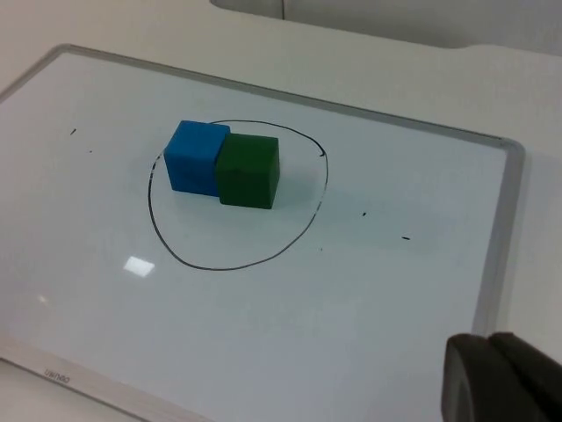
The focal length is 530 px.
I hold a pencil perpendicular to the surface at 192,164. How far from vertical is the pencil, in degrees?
87
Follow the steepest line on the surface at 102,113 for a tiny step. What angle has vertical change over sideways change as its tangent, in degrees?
1
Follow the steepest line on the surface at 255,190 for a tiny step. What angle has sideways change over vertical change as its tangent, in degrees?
3
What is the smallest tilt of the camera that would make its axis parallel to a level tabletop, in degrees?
46
